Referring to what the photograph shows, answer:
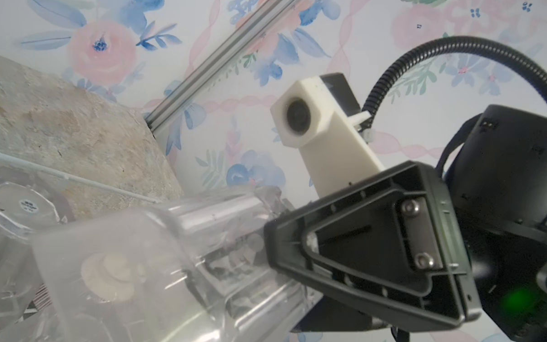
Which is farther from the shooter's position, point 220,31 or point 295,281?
point 220,31

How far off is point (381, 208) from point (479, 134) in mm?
105

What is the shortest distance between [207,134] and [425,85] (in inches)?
19.07

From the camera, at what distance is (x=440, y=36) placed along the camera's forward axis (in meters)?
0.69

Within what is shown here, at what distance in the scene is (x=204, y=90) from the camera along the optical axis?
794mm

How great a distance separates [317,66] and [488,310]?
0.60m

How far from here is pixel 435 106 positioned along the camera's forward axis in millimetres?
674

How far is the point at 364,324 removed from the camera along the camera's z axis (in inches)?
6.17

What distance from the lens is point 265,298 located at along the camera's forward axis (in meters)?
0.11

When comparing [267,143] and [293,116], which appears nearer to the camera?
[293,116]

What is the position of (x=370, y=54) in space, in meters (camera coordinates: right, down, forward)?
(0.195, -0.222, 0.713)

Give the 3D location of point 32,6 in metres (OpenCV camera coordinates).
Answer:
(-0.342, -0.217, 0.418)

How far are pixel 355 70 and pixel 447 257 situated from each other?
630mm

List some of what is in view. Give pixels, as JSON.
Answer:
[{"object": "clear glass cup", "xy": [161, 294]}]

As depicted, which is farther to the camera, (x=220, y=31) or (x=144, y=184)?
(x=220, y=31)

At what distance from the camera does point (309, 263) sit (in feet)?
0.38

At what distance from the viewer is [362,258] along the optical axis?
14.5 cm

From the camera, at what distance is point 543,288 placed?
19.9 centimetres
